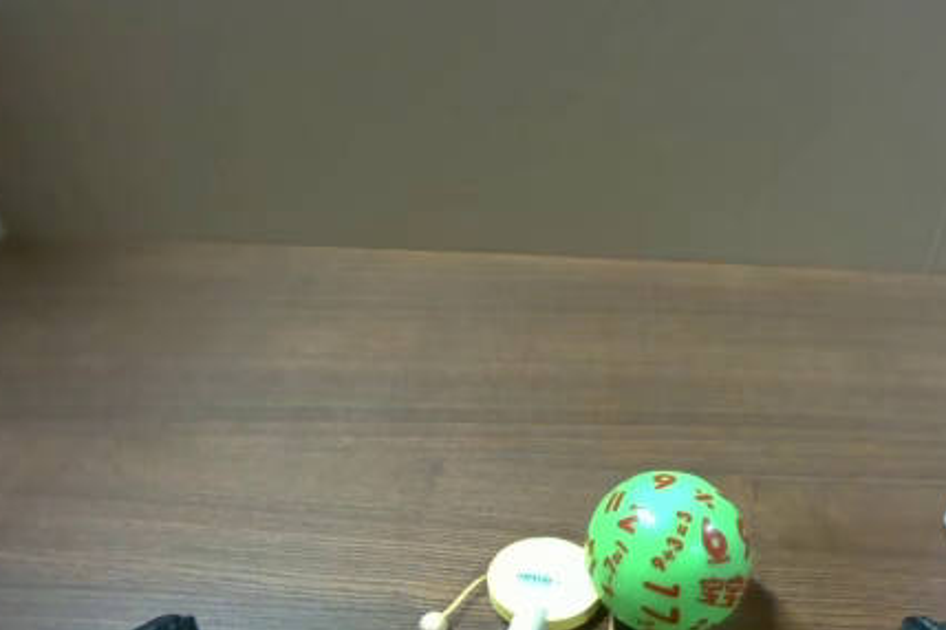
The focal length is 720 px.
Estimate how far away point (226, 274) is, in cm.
58.9
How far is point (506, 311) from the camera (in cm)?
53.9
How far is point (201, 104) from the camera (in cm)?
57.7
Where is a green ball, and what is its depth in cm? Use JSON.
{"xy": [669, 538], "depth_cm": 26.3}
